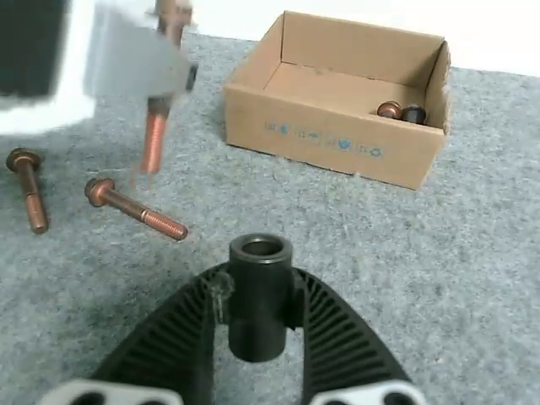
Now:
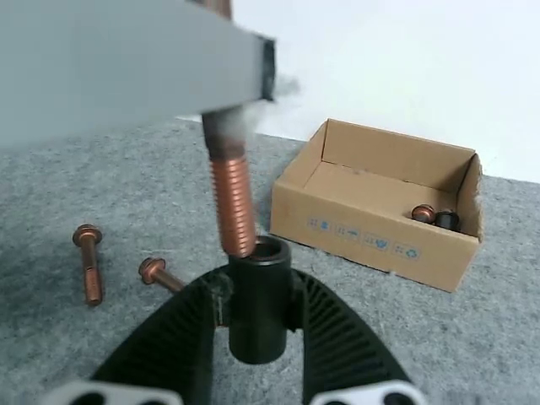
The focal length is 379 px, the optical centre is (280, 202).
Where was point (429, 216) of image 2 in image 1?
[394, 113]
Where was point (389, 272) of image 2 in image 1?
[353, 174]
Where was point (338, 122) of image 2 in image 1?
[296, 14]
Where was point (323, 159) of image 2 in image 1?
[283, 60]
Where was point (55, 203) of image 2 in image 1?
out of view
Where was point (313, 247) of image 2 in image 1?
[274, 155]
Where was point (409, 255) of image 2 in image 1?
[373, 154]
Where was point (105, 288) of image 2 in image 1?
[51, 214]
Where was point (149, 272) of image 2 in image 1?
[97, 194]
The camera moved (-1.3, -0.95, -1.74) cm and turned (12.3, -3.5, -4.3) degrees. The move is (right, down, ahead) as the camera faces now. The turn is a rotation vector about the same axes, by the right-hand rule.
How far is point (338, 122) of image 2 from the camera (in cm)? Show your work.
Match in image 1: (296, 14)
Lens distortion: small
Corrected for the turn = (296, 14) rotated by (-12.3, 3.5, 4.3) degrees = (327, 109)
Parallax in y = 109 - 122 = -13 px
Pixels from centre = 109 - 202 = -93 px
Depth = (focal length * move down - pixels from centre * move ahead) / parallax = (379 * (-0.95) - (-93) * (-1.74)) / (-13) = (-360.05 - 161.82) / (-13) = -521.87 / (-13) = 40.1 cm
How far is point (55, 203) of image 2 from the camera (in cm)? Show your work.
Match in image 1: out of view, so can't triangulate
Depth: about 34.7 cm
